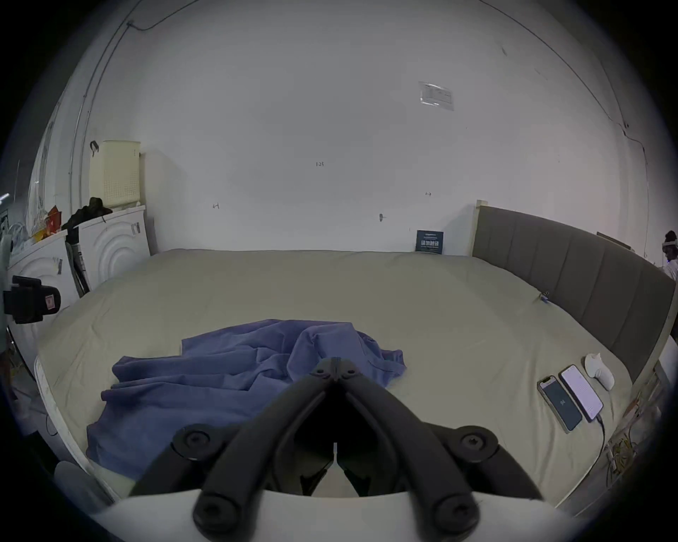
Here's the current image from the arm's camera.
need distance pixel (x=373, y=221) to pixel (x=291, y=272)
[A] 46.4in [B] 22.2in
B

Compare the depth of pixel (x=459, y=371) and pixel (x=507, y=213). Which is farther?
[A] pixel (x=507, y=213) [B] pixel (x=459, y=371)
A

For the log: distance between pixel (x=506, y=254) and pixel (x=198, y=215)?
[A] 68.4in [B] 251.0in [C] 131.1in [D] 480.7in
A

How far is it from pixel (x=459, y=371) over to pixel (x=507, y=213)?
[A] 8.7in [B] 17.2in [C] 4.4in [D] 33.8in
D

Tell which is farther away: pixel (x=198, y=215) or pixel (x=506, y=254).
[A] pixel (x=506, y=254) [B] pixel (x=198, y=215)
B

